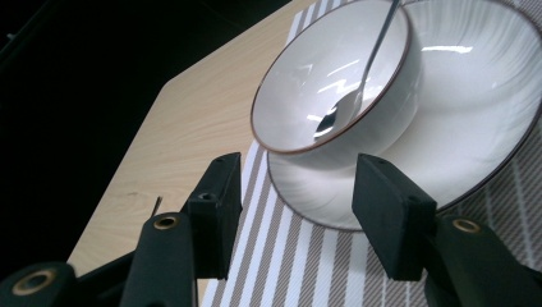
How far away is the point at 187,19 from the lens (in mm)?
1496

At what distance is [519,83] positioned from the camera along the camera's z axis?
0.15 metres

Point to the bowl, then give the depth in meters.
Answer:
(301, 90), 0.214 meters

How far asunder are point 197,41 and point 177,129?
47.66 inches

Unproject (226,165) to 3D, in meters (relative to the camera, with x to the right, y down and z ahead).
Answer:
(-0.015, 0.004, 0.094)

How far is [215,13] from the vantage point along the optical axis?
4.972ft

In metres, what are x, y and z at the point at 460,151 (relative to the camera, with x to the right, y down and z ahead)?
(0.110, -0.001, 0.159)

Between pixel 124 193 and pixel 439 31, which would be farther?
pixel 124 193

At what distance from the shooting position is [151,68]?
135.4cm

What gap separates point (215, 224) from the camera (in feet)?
0.24

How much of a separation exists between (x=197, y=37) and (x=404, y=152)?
1.59 meters

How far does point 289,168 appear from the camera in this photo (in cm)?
23.1

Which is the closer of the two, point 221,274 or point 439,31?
point 221,274

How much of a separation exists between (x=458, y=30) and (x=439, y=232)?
179 mm

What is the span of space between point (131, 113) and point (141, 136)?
27.01 inches

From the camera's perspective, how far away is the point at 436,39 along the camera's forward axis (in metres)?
0.20

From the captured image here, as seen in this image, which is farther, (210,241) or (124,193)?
(124,193)

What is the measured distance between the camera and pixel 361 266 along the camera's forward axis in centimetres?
17.1
